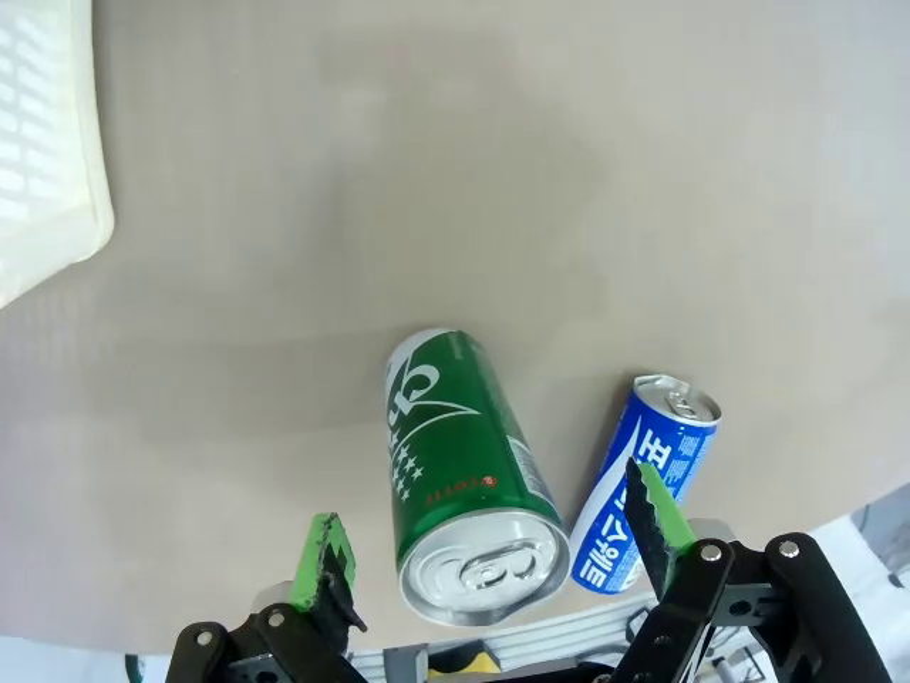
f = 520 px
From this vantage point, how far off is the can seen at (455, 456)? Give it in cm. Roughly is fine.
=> around 15 centimeters
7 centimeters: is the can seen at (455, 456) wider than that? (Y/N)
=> N
